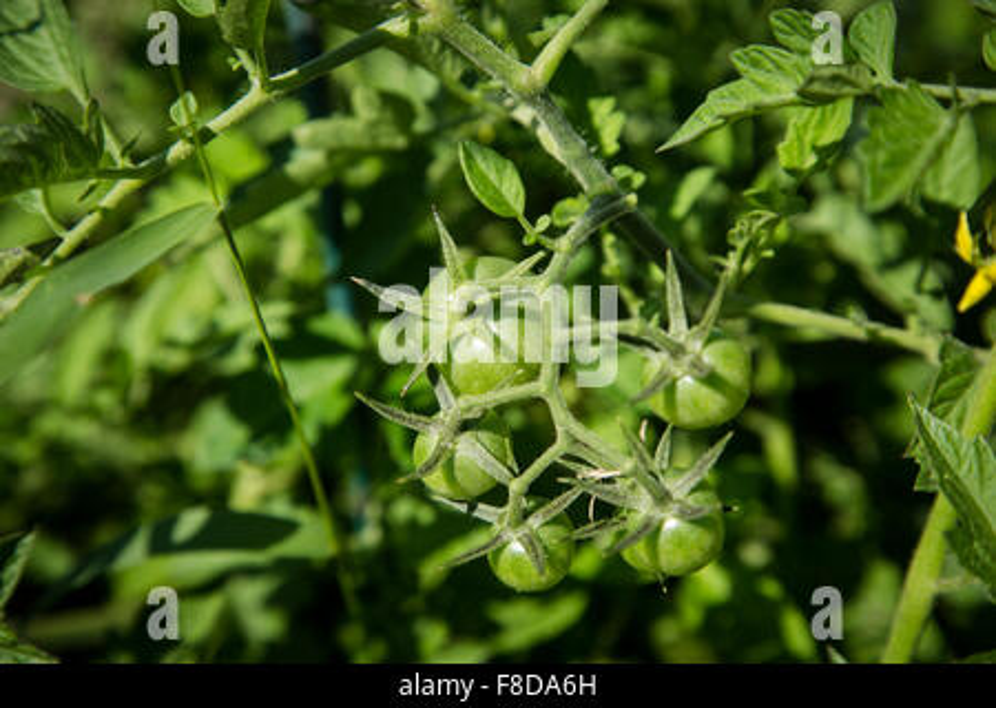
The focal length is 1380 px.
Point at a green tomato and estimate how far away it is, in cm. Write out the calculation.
Position in the image: (483, 341)
Endpoints: (483, 257), (488, 390)
Span in the image = √((488 - 483)² + (390 - 257)²) = 133 px
Physical span ≈ 2.3 cm
Depth = focal length · physical span / span in the image = 1380 · 2.3 / 133 = 23.9 cm
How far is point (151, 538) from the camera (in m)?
0.336
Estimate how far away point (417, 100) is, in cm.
33.5
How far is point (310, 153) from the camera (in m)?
0.307
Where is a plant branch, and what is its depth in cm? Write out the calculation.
Position in the image: (846, 328)
Endpoints: (744, 306), (939, 348)
Span in the image = √((939 - 744)² + (348 - 306)²) = 199 px
Physical span ≈ 4.2 cm
Depth = focal length · physical span / span in the image = 1380 · 4.2 / 199 = 29.1 cm
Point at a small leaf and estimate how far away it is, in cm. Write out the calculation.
Position in the image: (727, 109)
Endpoints: (658, 149), (793, 91)
Span in the image = √((793 - 658)² + (149 - 91)²) = 147 px
Physical span ≈ 2.6 cm
Depth = focal length · physical span / span in the image = 1380 · 2.6 / 147 = 24.4 cm
